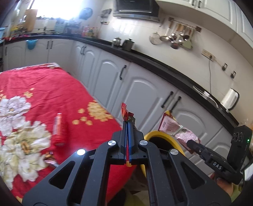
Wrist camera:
What's the camera's distance to the red wrapper at pixel (126, 113)?
Estimated at 0.122 m.

What's the camera's distance to the surface at (87, 149)?
Estimated at 0.196 m.

What's the camera's distance to the surface at (200, 77)?
Estimated at 0.820 m.

What's the camera's distance to the surface at (95, 71)?
Estimated at 0.986 m.

What's the camera's distance to the surface at (52, 88)?
Estimated at 0.304 m.

What's the camera's distance to the surface at (121, 100)?
Estimated at 0.826 m.

What distance is the surface at (169, 36) from the camera at?
Around 0.901 m.

How far is the surface at (118, 51) from where the picture was taken?
Depth: 0.718 m.

